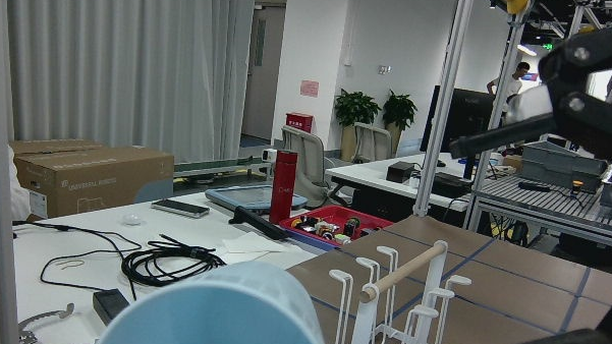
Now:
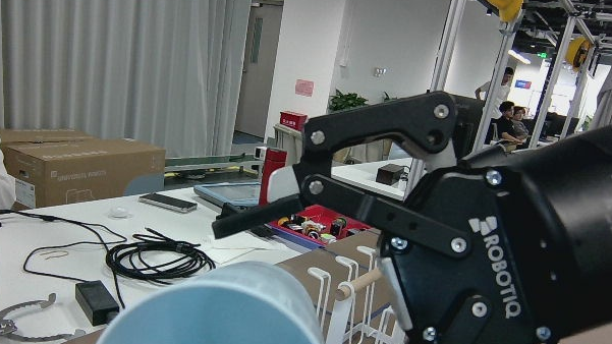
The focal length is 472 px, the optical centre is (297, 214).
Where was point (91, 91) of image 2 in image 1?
[98, 99]
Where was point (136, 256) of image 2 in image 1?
[152, 263]
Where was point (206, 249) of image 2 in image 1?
[221, 254]
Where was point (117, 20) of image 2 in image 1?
[122, 29]
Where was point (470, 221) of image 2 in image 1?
moved
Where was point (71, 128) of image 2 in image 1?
[80, 137]
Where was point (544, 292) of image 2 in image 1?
moved
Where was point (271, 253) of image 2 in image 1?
[285, 256]
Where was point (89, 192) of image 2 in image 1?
[100, 201]
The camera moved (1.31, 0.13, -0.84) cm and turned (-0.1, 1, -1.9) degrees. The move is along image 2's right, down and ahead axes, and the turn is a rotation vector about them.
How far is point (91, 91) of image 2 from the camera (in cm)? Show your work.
Match in image 1: (98, 99)
Lens distortion: small
Without the rotation = (98, 99) rotated by (0.1, -1, 1.9) degrees = (92, 91)
Shift in x = 92 - 91 = 1 px, too small to triangulate
Estimated depth ≈ 363.8 cm
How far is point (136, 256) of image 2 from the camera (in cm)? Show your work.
Match in image 1: (152, 263)
Lens distortion: small
Without the rotation = (152, 263) rotated by (0.1, -1, 1.9) degrees = (141, 257)
Shift in x = 141 - 136 = 5 px, too small to triangulate
Estimated depth ≈ 106.1 cm
